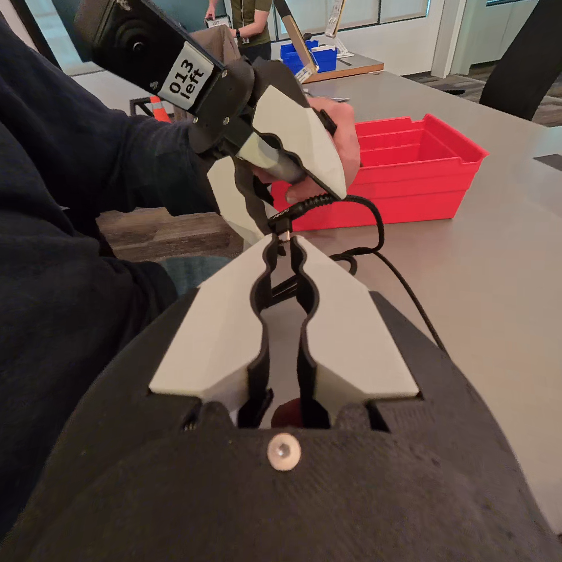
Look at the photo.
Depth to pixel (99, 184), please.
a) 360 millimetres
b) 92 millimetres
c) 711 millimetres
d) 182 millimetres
a) 360 millimetres
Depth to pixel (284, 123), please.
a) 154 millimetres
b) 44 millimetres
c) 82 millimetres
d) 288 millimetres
a) 154 millimetres
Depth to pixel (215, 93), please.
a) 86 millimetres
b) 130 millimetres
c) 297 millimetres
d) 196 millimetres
d) 196 millimetres
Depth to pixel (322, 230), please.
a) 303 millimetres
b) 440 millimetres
b) 440 millimetres
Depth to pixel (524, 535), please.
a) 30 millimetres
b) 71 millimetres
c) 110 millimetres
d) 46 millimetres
d) 46 millimetres
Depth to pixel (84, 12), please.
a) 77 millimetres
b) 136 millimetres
b) 136 millimetres
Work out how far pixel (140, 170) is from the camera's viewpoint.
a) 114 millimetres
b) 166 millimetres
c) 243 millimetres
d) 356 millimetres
d) 356 millimetres
